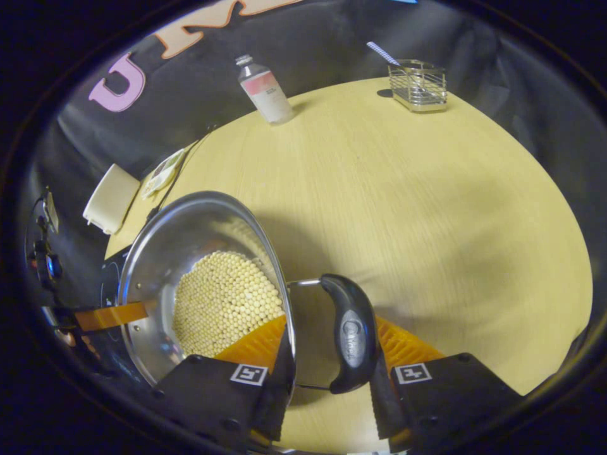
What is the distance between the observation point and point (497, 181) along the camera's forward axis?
147 millimetres

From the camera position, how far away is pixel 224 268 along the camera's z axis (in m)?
0.22

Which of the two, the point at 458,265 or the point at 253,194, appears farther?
the point at 253,194

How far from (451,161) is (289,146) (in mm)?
240

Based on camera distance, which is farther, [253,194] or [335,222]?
[253,194]

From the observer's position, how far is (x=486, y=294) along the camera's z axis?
0.362ft

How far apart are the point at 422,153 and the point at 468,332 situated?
0.23 metres

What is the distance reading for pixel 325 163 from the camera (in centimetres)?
25.4

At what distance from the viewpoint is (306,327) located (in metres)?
0.16

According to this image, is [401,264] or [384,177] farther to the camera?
[384,177]

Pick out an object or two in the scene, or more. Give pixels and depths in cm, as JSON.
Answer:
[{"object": "pot", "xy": [188, 234], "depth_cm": 22.3}]

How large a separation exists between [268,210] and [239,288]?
0.368 feet

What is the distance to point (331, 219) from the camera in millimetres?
207

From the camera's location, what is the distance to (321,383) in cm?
12.7

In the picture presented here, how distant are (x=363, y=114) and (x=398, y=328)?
0.35 m

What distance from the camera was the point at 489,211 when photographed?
14.0 centimetres

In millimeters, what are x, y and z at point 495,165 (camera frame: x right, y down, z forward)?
(234, -93, 156)

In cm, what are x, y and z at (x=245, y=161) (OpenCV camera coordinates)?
(-10.8, -13.4, 33.8)
